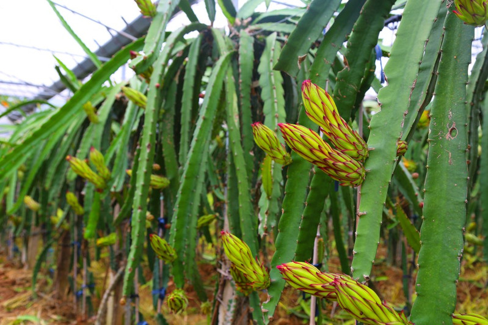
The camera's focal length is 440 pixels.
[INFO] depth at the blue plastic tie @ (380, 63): 72.1 centimeters.
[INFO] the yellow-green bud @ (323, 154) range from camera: 48.9 centimeters.
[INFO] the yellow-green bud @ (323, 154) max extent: 11.5 centimeters.
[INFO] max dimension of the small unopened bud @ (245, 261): 10.0 centimeters.
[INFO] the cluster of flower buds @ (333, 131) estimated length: 13.1 centimeters.
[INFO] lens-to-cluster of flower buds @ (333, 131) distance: 49.8 centimeters.
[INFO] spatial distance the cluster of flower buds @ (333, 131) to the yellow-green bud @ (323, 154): 3.1 centimeters.
